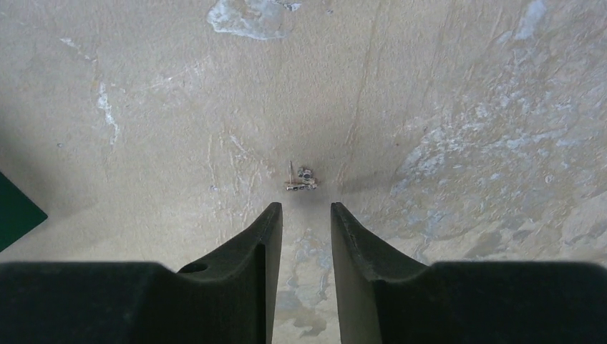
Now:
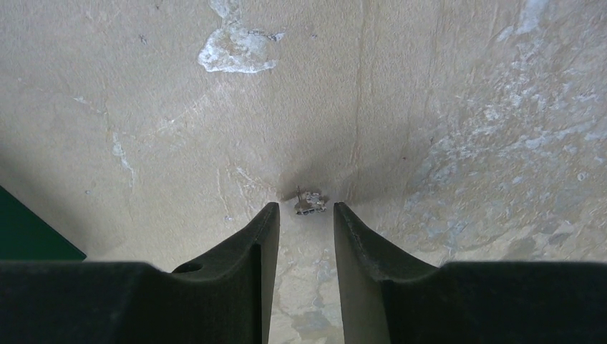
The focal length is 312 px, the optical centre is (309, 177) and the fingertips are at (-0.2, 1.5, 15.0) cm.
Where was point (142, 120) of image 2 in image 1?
[136, 73]
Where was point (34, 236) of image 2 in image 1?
out of view
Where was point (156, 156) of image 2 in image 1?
[145, 114]
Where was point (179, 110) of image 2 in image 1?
[178, 68]
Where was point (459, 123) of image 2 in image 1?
[452, 117]
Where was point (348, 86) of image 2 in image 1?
[355, 66]
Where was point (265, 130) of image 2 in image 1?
[267, 101]
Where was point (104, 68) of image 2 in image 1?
[100, 10]
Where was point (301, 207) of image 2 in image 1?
[291, 183]
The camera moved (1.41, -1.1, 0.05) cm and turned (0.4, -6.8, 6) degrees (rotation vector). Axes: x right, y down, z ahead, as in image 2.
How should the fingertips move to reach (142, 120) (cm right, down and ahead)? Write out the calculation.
In image 1: (136, 73)
Lens distortion: small
With the camera's turn undone = (136, 73) rotated by (-0.4, 6.8, -6) degrees = (173, 97)
Parallax in x = 173 - 142 = 31 px
Pixels from centre = 173 - 309 = -136 px
Depth = (focal length · move right - pixels from centre · move ahead) / parallax = (312 · 1.41 - (-136) · 0.05) / 31 = (439.92 - (-6.8)) / 31 = 446.72 / 31 = 14.4 cm
Right of the camera = (x - centre x) · depth / focal length = (142 - 309) · 14.4 / 312 = -7.7 cm
Down from the camera = (y - centre y) · depth / focal length = (120 - 177) · 14.4 / 312 = -2.6 cm
From the fingertips = (right, down, depth) - fingertips = (-7.7, -2.6, 14.4) - (-0.2, 1.5, 15.0) = (-7.5, -4.1, -0.6) cm
Between the fingers? no
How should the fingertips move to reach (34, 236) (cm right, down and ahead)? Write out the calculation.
In image 1: out of view, so can't triangulate
Depth by eye ≈ 17.4 cm
Right of the camera ≈ -15.6 cm
Down from the camera ≈ 3.4 cm
From the fingertips = (right, down, depth) - fingertips = (-15.6, 3.4, 17.4) - (-0.2, 1.5, 15.0) = (-15.4, 1.9, 2.4) cm
Between the fingers? no
